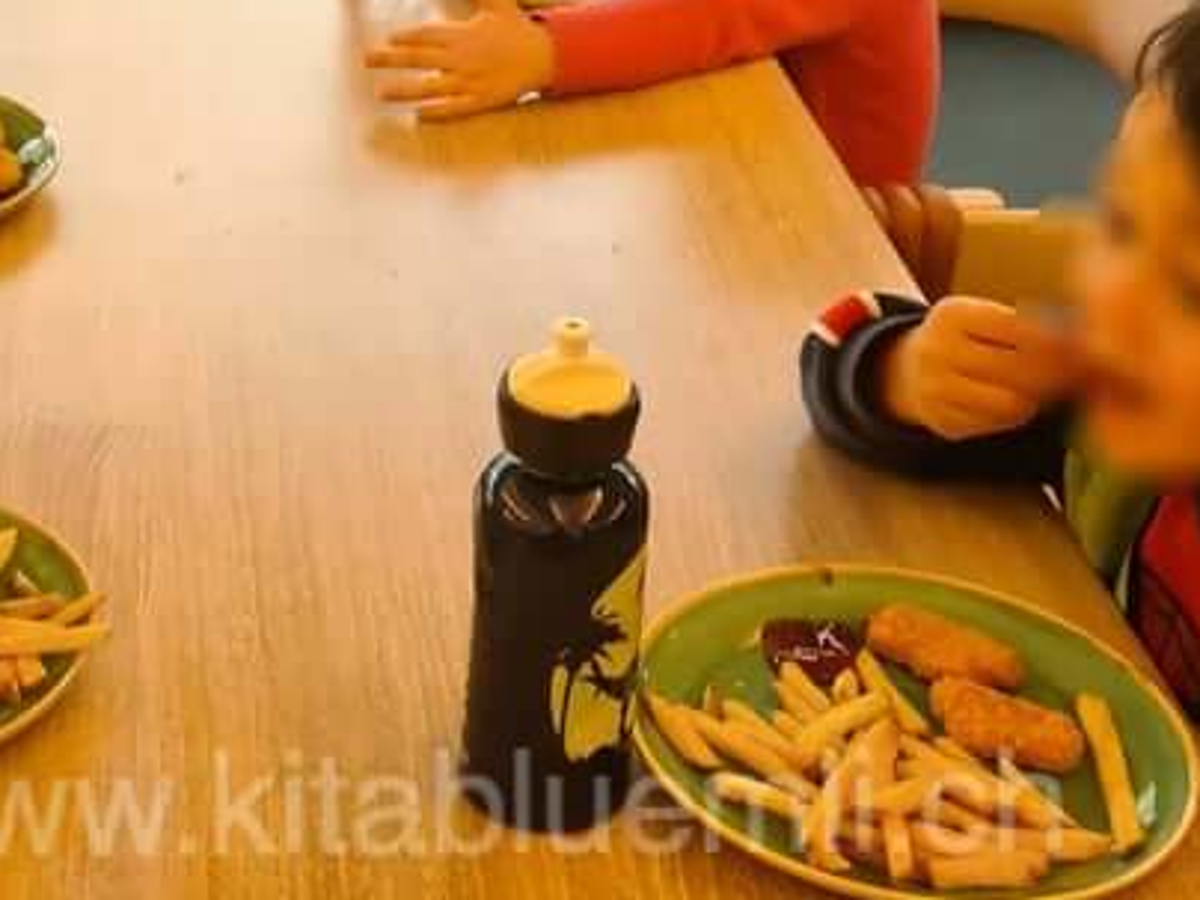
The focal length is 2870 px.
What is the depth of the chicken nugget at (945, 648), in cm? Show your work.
Opposite edges: (867, 622), (1025, 683)
Physical span ≈ 6.8 cm
Apparent span = sqrt((1025 - 867)^2 + (683 - 622)^2) = 169 px
Distance from the camera = focal length * physical span / apparent span = 2870 * 6.8 / 169 = 115.5 cm
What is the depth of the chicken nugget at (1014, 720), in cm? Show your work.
Opposite edges: (927, 706), (1085, 753)
Physical span ≈ 6.3 cm
Apparent span = sqrt((1085 - 927)^2 + (753 - 706)^2) = 165 px
Distance from the camera = focal length * physical span / apparent span = 2870 * 6.3 / 165 = 109.6 cm
